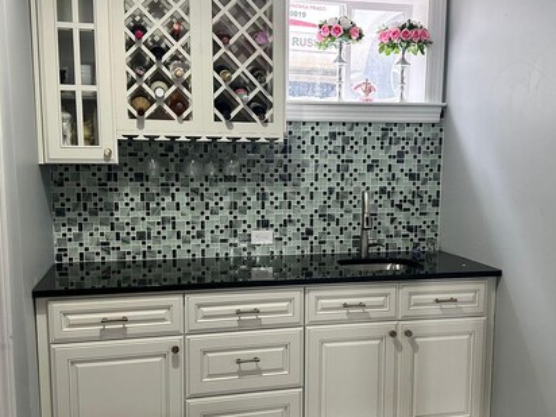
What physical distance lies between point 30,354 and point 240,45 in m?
1.61

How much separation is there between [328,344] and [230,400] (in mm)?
499

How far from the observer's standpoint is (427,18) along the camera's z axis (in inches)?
128

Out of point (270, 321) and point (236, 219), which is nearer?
point (270, 321)

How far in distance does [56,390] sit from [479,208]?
212cm

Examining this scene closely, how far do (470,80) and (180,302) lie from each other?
1810mm

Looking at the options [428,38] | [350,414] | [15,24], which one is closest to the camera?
[15,24]

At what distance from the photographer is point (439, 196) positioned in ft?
10.9

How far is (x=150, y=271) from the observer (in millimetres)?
2699

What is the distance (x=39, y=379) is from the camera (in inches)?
93.9

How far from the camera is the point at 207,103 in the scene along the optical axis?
268 cm

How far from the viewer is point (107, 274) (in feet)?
8.71

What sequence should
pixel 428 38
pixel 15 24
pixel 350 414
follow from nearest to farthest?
1. pixel 15 24
2. pixel 350 414
3. pixel 428 38

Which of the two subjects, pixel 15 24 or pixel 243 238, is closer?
pixel 15 24

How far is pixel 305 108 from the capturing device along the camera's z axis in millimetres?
3089

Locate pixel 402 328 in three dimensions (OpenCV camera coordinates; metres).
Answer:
(0.58, 0.56, 2.69)

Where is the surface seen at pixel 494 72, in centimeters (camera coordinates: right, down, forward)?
(102, -64, 277)

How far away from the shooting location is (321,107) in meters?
3.11

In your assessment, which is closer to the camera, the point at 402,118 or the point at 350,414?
the point at 350,414

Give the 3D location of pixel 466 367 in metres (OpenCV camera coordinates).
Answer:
(0.91, 0.77, 2.77)

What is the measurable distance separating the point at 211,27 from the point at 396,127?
116cm

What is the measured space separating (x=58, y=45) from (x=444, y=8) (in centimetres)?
198

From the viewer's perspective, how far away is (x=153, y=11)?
2671 millimetres
